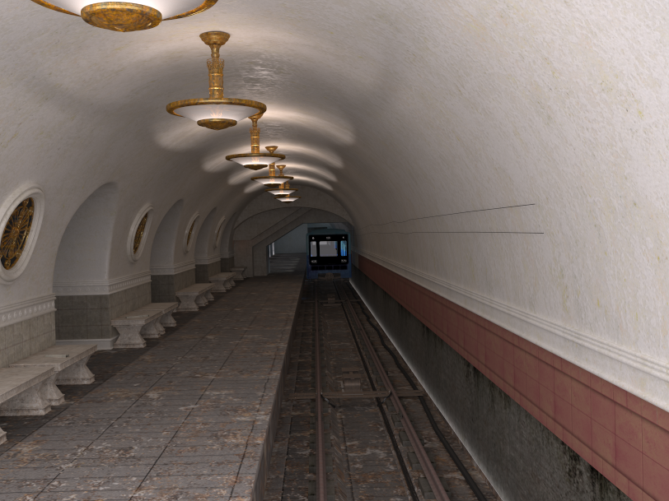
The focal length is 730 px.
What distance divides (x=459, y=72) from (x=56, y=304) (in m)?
9.67

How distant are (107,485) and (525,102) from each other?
14.2ft

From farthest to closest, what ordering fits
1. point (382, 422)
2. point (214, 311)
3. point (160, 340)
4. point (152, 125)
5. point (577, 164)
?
point (214, 311) > point (160, 340) > point (382, 422) > point (152, 125) > point (577, 164)

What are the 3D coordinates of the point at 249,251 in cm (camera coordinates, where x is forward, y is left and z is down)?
(3306, 387, 4)

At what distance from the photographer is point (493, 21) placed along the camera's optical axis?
14.0 feet

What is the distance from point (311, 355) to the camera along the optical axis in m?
17.8

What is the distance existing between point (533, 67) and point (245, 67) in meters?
5.17

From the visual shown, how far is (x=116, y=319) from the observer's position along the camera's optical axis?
13042 mm

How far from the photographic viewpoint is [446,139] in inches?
288

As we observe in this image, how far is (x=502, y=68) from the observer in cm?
473

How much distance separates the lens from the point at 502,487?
8191 millimetres

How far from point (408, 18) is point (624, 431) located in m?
3.14

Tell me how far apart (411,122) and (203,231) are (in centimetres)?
1741

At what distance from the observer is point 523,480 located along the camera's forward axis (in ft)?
24.0

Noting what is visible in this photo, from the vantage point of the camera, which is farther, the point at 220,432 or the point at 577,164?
the point at 220,432

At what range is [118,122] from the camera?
9.45m

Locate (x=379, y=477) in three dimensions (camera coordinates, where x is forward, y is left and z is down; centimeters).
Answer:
(930, -57, 288)

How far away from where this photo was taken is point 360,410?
1279 cm

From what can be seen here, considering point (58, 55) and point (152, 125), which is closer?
point (58, 55)

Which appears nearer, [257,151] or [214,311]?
[257,151]

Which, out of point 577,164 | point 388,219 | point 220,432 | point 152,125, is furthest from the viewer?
point 388,219

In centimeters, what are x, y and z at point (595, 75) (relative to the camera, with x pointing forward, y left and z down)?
(372, -132, -89)

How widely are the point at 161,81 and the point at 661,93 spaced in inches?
264
